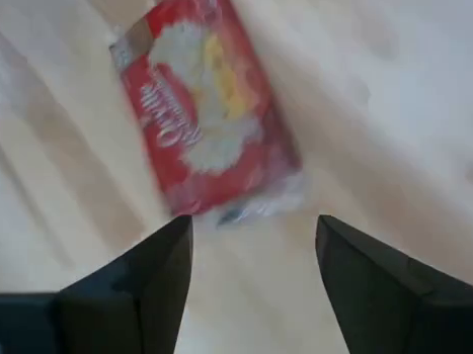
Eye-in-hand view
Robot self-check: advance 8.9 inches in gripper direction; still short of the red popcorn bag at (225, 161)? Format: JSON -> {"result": false}
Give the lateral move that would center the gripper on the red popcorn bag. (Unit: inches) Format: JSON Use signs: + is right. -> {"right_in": -0.4}
